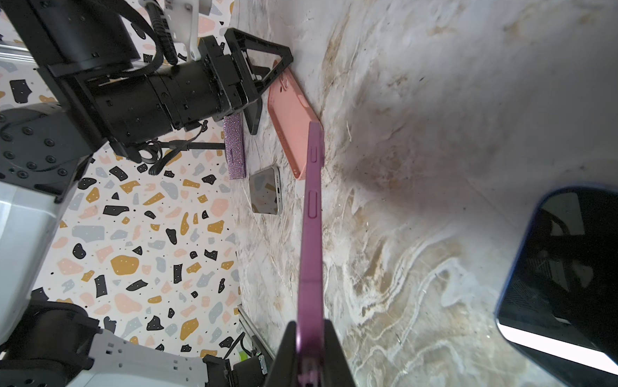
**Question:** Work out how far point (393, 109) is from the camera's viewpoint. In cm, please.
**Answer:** It's roughly 16.4 cm from the lens.

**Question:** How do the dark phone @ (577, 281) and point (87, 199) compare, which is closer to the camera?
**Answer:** The dark phone @ (577, 281) is closer.

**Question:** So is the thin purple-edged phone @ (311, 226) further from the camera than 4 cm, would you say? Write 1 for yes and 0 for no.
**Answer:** 1

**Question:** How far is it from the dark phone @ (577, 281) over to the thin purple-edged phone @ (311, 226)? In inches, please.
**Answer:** Estimated: 3.8 in.

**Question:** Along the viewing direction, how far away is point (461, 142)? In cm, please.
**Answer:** Somewhere near 12.5 cm.

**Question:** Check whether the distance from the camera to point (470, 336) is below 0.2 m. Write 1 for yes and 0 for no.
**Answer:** 1

